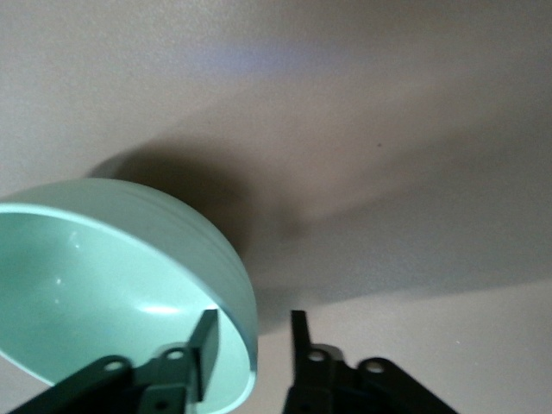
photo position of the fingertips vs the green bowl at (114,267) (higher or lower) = Lower
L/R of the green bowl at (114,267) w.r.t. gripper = Left
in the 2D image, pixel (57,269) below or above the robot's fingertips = Above
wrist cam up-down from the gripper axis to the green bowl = Up 0.024 m
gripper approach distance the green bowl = 0.025 m
